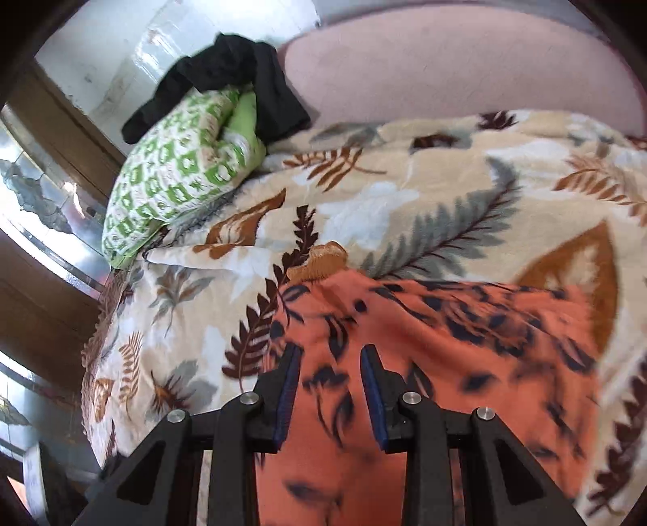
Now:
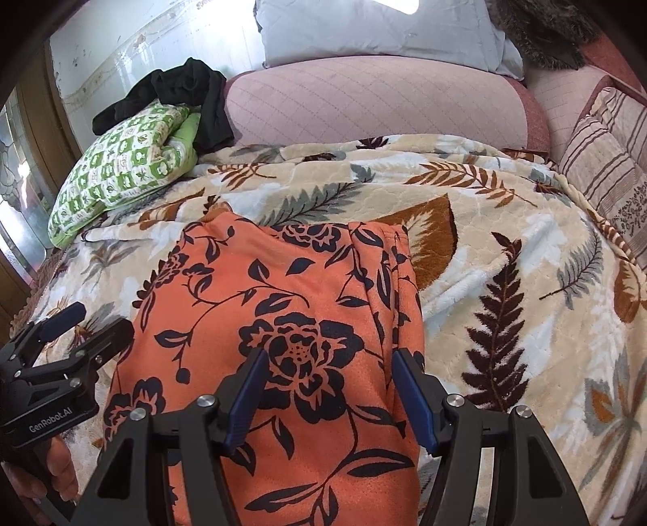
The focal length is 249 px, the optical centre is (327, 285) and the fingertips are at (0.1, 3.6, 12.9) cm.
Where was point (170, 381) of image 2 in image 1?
out of view
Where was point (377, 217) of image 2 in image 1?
[543, 253]
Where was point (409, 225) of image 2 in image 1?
[578, 268]
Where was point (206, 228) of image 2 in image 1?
[317, 294]
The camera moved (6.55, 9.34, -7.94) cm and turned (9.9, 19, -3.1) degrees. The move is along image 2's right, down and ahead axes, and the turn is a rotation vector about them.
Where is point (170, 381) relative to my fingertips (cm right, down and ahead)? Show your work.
In image 1: out of view, so can't triangulate
Depth ≈ 12.6 cm
Right of the camera ≈ -10.0 cm
Down from the camera ≈ 6.1 cm
From the fingertips = (right, down, depth) - fingertips = (-10.0, 6.1, 12.6) - (0.1, 3.6, 12.9) = (-10.1, 2.5, -0.3) cm
Between the fingers? no
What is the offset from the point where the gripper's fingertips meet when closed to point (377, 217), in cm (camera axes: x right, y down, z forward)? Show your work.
In image 1: (543, 253)
Lens distortion: large, but it mostly cancels out here
With the camera's turn undone = (543, 253) rotated by (-9.9, -19, 3.1) degrees = (427, 306)
Parallax in y = 306 - 217 = 89 px
Pixels from centre = 306 - 285 = 21 px
Depth = (focal length · move down - pixels from centre · move ahead) / parallax = (249 · 9.34 - 21 · (-7.94)) / 89 = (2325.66 - (-166.74)) / 89 = 2492.4 / 89 = 28.0 cm
Right of the camera ≈ 5.8 cm
Down from the camera ≈ -7.9 cm
From the fingertips = (right, down, depth) - fingertips = (5.8, -7.9, 28.0) - (0.1, 3.6, 12.9) = (5.7, -11.5, 15.1) cm
Between the fingers? no
